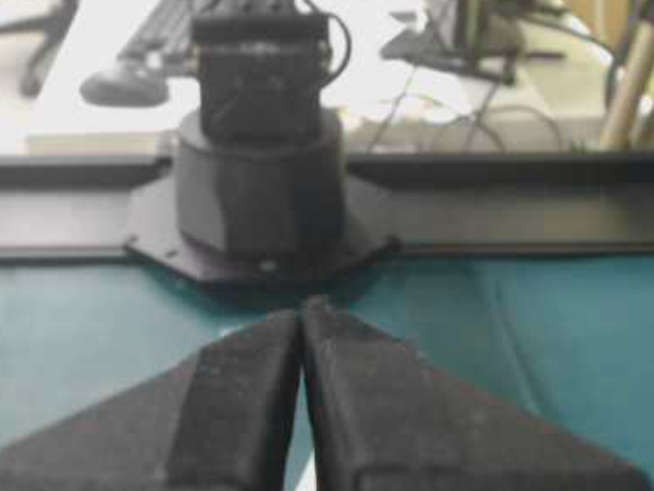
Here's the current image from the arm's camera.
the surface at x=569, y=44 z distance from camera	1.58 m
less depth (the surface at x=529, y=58 vs the surface at x=640, y=281)	the surface at x=640, y=281
measured distance the surface at x=569, y=44 to the surface at x=529, y=58	0.09 m
measured depth of the surface at x=119, y=255	0.79 m
straight-line distance the surface at x=103, y=141 to the surface at x=590, y=105	0.58 m
the surface at x=70, y=68 distance from viewpoint	1.32 m
the surface at x=590, y=105 or the surface at x=103, y=141 farther away	the surface at x=590, y=105
